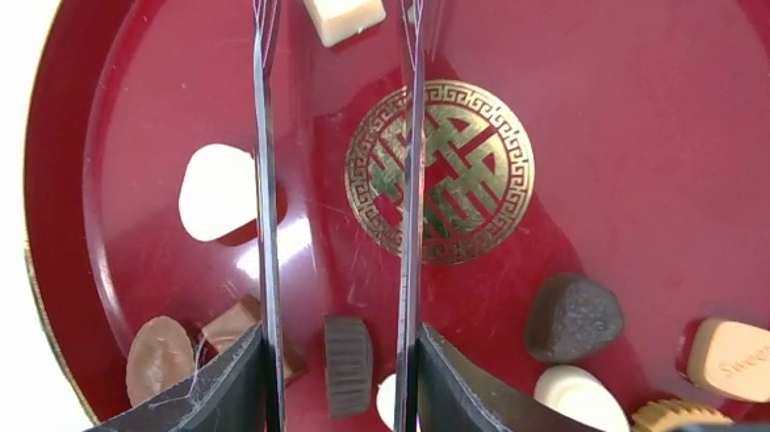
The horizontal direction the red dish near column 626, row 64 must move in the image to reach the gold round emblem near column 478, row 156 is left.
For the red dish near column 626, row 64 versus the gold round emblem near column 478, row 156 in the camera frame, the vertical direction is up.
